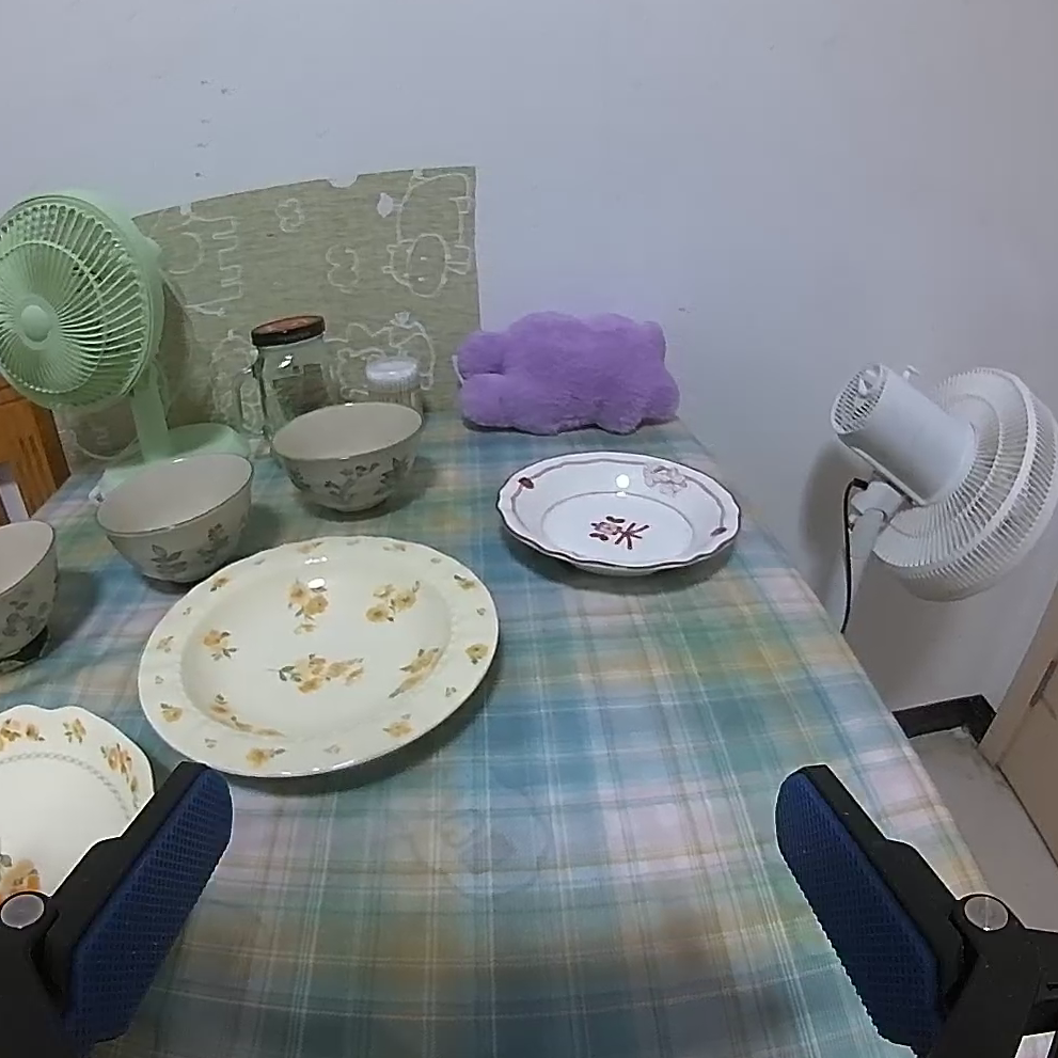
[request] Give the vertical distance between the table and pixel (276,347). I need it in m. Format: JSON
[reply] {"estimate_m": 0.125}
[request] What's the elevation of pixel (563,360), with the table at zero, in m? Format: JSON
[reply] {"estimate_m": 0.076}
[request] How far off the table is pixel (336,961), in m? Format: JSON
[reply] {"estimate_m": 0.000}
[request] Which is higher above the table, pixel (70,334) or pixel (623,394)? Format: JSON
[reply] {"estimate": "pixel (70,334)"}
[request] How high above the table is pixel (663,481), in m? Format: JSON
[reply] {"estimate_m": 0.022}
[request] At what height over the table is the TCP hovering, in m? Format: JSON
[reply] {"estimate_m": 0.151}
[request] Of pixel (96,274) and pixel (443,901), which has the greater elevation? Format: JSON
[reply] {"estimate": "pixel (96,274)"}
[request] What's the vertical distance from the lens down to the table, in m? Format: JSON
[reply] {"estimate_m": 0.254}
